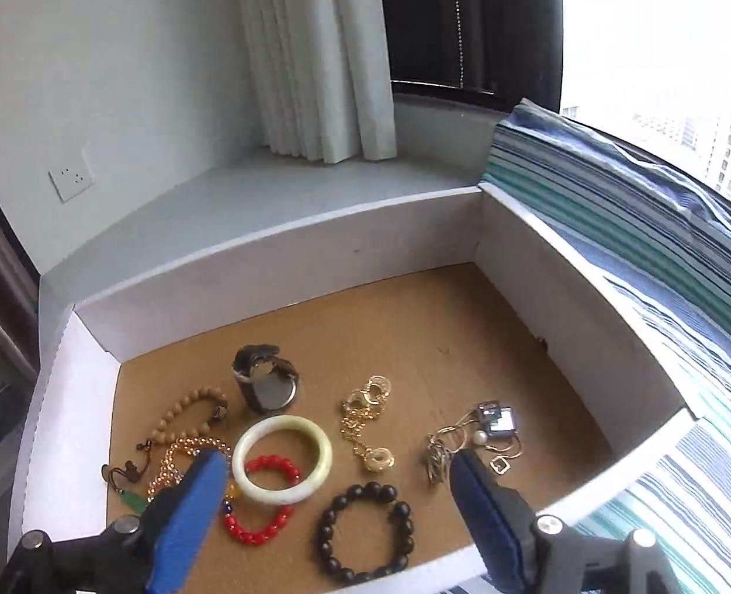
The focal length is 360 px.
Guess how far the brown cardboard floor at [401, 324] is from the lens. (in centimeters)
Roughly 36.1 centimeters from the viewpoint.
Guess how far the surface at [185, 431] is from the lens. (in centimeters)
Roughly 27.6 centimeters from the viewpoint.
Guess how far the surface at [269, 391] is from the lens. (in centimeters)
Roughly 29.5 centimeters from the viewpoint.
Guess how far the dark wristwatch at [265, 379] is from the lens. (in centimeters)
Roughly 30.2 centimeters from the viewpoint.
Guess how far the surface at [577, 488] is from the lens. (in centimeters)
Roughly 21.8 centimeters from the viewpoint.
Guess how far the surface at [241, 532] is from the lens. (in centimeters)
Roughly 20.7 centimeters from the viewpoint.
